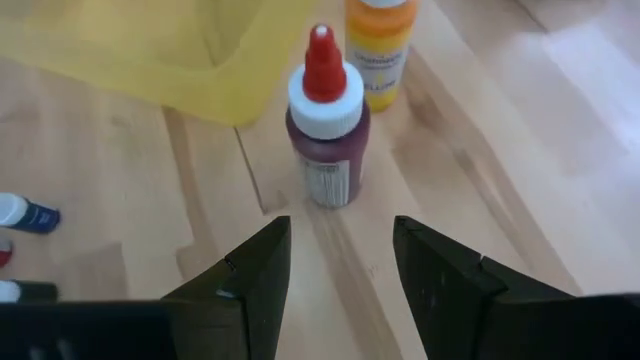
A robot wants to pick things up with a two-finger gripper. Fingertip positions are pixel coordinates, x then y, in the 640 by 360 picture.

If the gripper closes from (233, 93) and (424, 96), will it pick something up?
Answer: Yes

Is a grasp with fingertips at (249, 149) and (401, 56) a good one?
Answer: Yes

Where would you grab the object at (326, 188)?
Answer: [[250, 110], [403, 96]]

